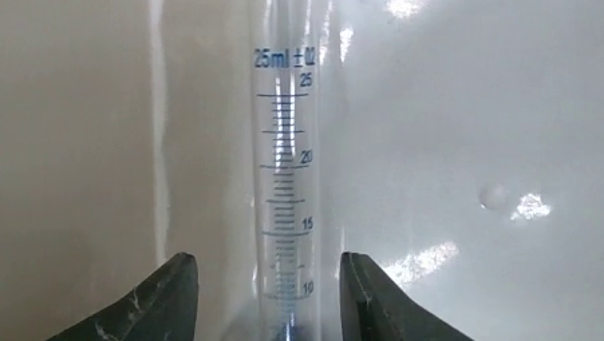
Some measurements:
**From where this photo was taken, how far away is pixel <212, 253> (cm)?**
About 18.7cm.

**how far away is pixel <381, 203> from the camera in this shot
Answer in cm.**
About 18.5cm.

**Which is nearest the camera out of pixel <236, 215> and pixel <398, 2>?**
Pixel <398, 2>.

**Say the depth of pixel <531, 11>. Answer in cm.**
About 15.6cm.

**What distance separates pixel <236, 215> from pixel <531, 11> (cm)?**
About 10.6cm.

**If I'm looking through this camera, how far away is pixel <197, 134> (cm)?**
About 17.1cm.

**how far away is pixel <197, 134> from pixel <398, 2>
Answer in cm.**
About 6.9cm.

